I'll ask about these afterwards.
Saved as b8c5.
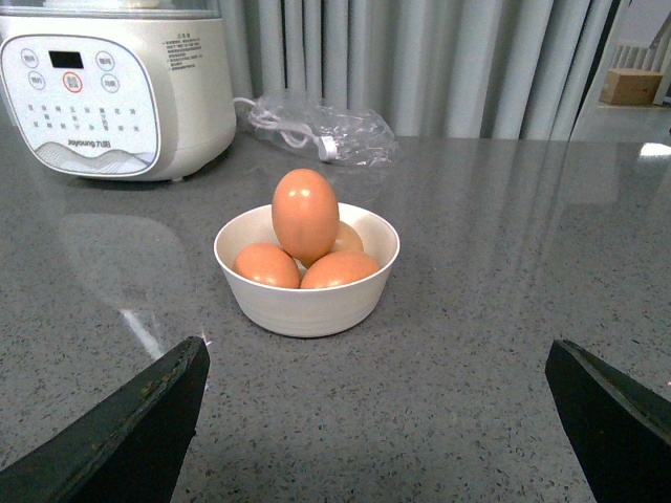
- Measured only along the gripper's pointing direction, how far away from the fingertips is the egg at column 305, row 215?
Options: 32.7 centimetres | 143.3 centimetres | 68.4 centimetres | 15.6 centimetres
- 15.6 centimetres
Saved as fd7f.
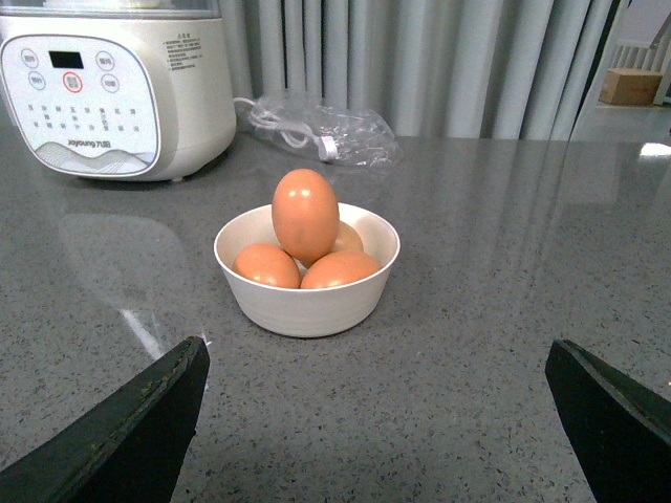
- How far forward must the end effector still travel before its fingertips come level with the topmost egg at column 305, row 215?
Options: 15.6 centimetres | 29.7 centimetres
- 15.6 centimetres
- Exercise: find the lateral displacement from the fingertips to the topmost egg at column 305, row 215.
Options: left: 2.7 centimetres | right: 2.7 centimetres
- left: 2.7 centimetres
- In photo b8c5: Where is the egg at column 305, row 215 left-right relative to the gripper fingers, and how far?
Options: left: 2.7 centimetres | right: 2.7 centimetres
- left: 2.7 centimetres
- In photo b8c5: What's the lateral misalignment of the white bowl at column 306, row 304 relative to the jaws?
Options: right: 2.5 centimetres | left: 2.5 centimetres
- left: 2.5 centimetres
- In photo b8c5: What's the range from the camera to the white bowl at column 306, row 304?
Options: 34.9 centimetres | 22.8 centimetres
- 22.8 centimetres
